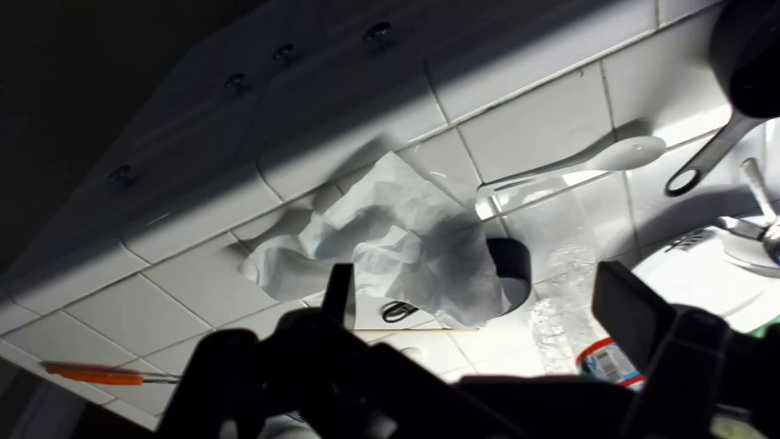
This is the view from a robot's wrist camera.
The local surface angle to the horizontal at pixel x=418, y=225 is 2°.
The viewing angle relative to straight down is 40°.
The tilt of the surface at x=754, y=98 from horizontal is 36°.
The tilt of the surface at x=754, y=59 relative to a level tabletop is 17°.
